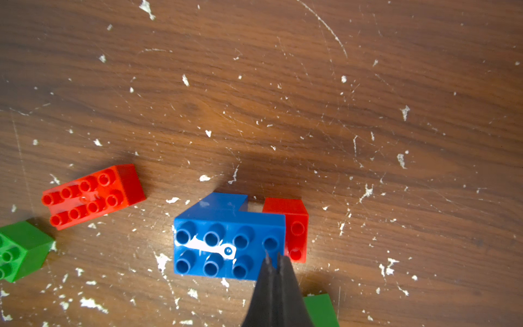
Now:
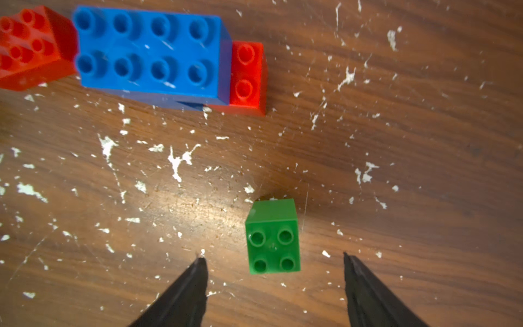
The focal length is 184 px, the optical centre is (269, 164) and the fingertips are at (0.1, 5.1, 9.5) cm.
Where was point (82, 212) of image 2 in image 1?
[139, 320]
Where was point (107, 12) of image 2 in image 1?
[200, 230]
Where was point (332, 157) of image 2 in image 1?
[359, 256]
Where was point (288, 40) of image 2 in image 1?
[315, 166]
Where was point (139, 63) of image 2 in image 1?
[224, 264]
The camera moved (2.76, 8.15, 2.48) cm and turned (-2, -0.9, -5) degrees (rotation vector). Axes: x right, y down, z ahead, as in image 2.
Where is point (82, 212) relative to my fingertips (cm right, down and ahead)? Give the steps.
Match in image 1: (139, 320)
Lens distortion: small, but non-square pixels can throw off triangulation
Depth ≈ 15.5 cm
Right of the camera ≈ -16.0 cm
Down from the camera ≈ 3.8 cm
From the fingertips = (right, down, depth) - fingertips = (-16.0, 3.8, 15.5) - (0.1, 5.1, 9.5) = (-16.1, -1.3, 6.0) cm
If I closed now, would that point be between the fingertips? no
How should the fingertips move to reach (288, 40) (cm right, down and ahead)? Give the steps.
Match in image 1: (315, 166)
Lens distortion: small
With the camera's turn undone = (315, 166) rotated by (2, 0.9, 5) degrees = (318, 164)
Shift in y = 164 - 40 = 124 px
Pixels from centre = 164 - 164 = 0 px
Depth = (focal length * move down - pixels from centre * move ahead) / shift = (184 * 8.15 - 0 * 2.48) / 124 = (1499.6 - 0) / 124 = 1499.6 / 124 = 12.1 cm
Right of the camera ≈ 1.2 cm
Down from the camera ≈ -7.7 cm
From the fingertips = (right, down, depth) - fingertips = (1.2, -7.7, 12.1) - (0.1, 5.1, 9.5) = (1.1, -12.8, 2.6) cm
If I closed now, would that point be between the fingertips? no
